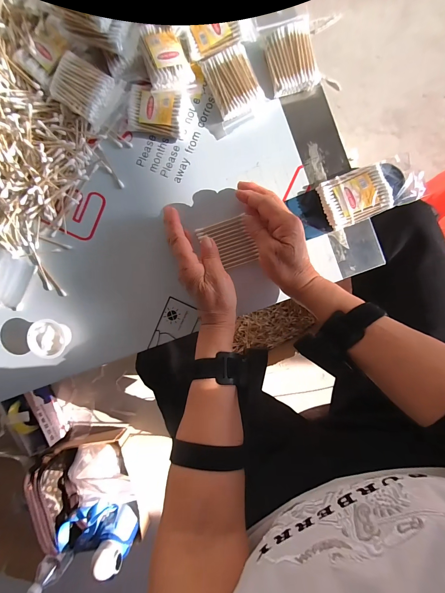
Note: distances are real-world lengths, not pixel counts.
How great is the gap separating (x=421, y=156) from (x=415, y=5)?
1.347 feet

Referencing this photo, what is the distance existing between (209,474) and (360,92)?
1.014 meters

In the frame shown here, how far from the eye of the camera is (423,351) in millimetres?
243

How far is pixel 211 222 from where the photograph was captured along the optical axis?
0.377 meters

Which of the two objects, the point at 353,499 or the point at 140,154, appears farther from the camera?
the point at 140,154

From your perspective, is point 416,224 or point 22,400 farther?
point 22,400

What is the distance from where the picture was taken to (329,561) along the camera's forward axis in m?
0.153

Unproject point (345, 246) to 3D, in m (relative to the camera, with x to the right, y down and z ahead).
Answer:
(0.164, -0.066, 0.366)

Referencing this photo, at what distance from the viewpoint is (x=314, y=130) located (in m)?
0.362

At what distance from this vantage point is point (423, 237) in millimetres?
360

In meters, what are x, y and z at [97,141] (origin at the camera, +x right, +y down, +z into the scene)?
(-0.172, -0.213, 0.378)

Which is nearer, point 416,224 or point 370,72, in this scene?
point 416,224

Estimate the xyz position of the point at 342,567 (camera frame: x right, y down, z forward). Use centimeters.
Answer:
(6.5, 14.8, 14.9)

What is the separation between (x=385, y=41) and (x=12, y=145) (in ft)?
3.260

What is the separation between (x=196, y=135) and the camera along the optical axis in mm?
372

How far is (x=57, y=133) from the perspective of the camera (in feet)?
1.207

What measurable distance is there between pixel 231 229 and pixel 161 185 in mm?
116

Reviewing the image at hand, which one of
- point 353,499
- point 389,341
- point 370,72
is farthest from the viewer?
point 370,72

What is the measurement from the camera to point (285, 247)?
297 mm

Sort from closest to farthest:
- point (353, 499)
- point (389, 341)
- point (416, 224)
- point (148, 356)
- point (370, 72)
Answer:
point (353, 499) < point (389, 341) < point (416, 224) < point (148, 356) < point (370, 72)

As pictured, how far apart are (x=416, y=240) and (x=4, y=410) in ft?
3.510

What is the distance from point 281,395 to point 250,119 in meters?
0.748

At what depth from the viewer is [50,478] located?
76.7 centimetres
